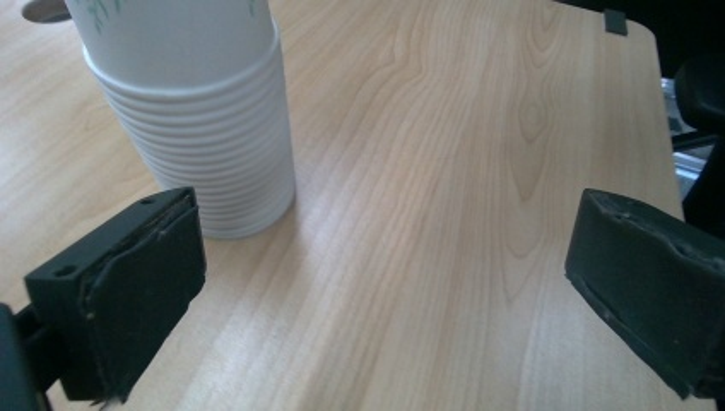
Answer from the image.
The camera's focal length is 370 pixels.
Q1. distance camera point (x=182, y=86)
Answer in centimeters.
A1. 12.5 cm

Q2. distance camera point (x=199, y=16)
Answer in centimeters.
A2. 11.3 cm

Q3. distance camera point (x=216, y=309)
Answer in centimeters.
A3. 18.2 cm

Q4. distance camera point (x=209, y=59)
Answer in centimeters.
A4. 12.3 cm

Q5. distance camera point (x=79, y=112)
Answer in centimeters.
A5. 25.1 cm

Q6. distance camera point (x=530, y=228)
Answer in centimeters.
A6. 22.4 cm

